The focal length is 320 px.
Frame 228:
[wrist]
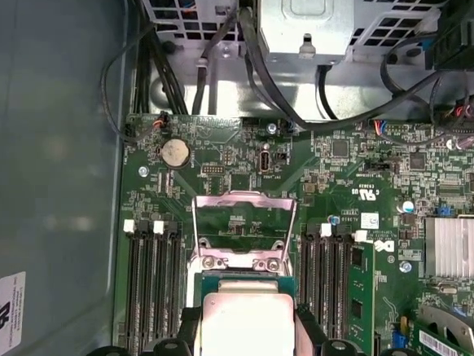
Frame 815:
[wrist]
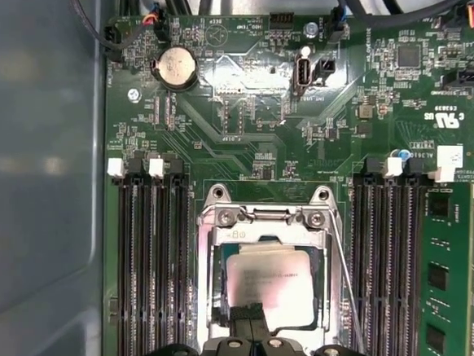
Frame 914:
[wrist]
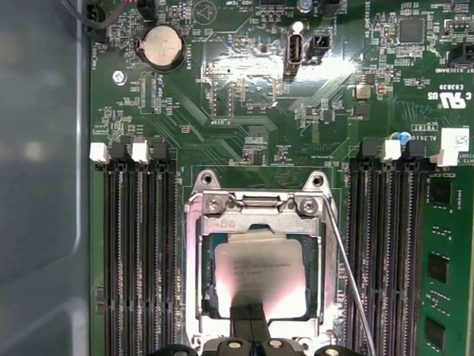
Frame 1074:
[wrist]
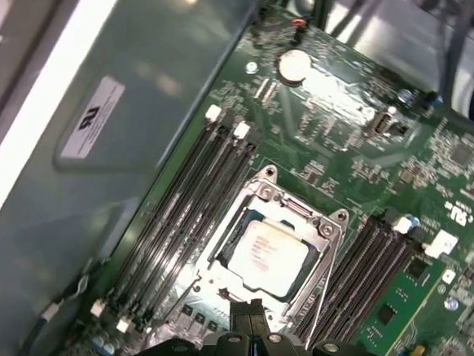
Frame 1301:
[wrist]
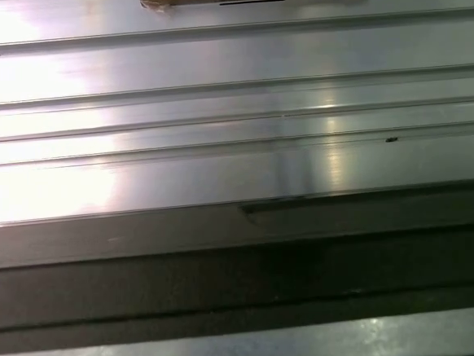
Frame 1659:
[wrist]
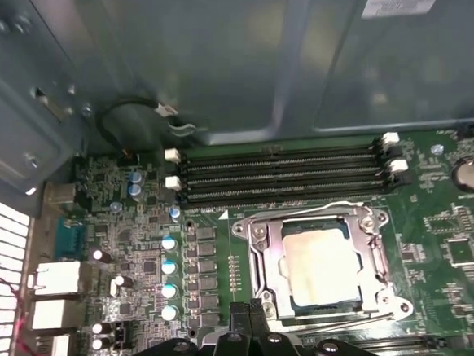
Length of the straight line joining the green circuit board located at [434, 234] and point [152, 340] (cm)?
18.8

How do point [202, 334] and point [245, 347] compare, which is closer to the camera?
point [245, 347]

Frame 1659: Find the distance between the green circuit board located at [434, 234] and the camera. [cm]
20.9

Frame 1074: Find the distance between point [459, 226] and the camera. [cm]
21.3

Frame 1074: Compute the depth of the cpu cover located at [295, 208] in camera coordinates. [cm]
21.0

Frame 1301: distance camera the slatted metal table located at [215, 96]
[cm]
22.5

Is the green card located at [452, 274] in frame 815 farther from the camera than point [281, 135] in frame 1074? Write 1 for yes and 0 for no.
0

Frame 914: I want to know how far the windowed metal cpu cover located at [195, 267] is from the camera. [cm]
16.3

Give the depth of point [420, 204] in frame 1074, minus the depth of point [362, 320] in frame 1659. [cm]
2.8

